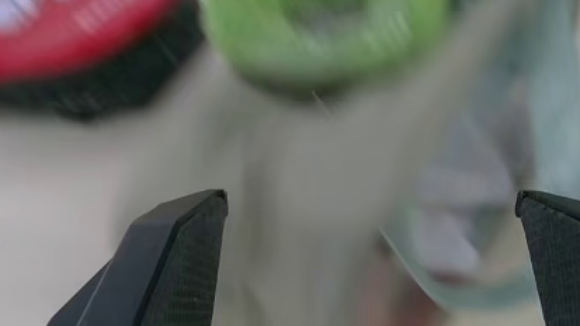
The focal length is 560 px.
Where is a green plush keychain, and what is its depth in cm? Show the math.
Location: (305, 24)
Endpoints: (205, 24), (445, 19)
Apparent size = √((445 - 205)² + (24 - 19)²) = 240 px
Physical size ≈ 7.1 cm
Distance from the camera = focal length · physical size / apparent size = 560 · 7.1 / 240 = 16.6 cm
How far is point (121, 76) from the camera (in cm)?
35.2
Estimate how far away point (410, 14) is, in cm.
16.0
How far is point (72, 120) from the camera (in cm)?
39.9
